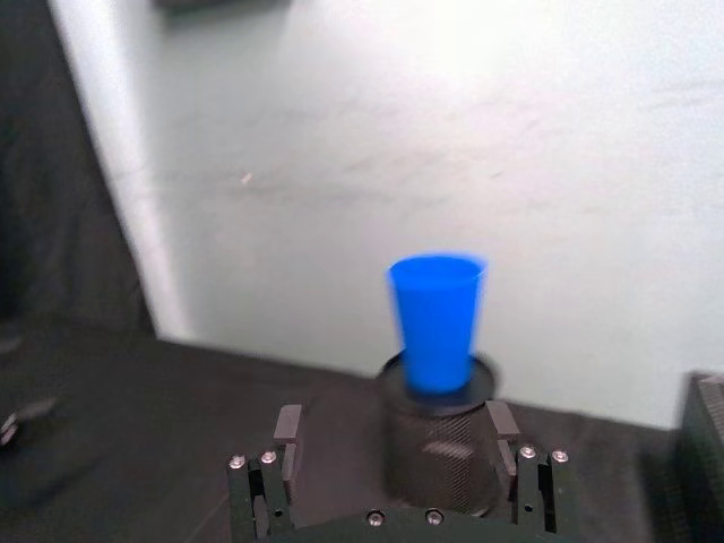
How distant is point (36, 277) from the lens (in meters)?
0.794

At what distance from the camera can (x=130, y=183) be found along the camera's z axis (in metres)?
0.956

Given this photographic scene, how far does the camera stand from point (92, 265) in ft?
2.810

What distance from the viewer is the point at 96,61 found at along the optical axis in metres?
0.831

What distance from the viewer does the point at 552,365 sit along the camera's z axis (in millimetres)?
726

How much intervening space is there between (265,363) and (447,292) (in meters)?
0.334

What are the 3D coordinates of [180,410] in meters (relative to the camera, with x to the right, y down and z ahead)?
(-0.190, 0.145, 0.465)

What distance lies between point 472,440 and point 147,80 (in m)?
0.878

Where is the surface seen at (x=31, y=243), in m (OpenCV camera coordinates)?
(-0.583, -0.050, 0.779)

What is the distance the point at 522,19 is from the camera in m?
0.580

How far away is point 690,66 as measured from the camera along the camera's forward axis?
0.530m

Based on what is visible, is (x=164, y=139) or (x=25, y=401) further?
(x=164, y=139)

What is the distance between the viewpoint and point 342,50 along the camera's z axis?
687 millimetres

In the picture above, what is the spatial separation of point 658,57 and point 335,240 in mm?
530

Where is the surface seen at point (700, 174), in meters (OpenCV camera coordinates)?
(0.432, -0.124, 0.562)

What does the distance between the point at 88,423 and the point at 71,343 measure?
23.3 cm

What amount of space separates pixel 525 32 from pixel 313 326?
2.019ft

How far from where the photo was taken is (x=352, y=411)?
439 mm

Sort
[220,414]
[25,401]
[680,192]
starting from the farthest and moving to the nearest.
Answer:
[680,192]
[25,401]
[220,414]

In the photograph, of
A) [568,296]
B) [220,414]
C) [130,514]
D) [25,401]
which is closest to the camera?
[130,514]

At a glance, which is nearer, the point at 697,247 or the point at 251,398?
the point at 251,398

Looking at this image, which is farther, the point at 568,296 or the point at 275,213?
the point at 275,213

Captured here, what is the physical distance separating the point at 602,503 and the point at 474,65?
0.549 meters
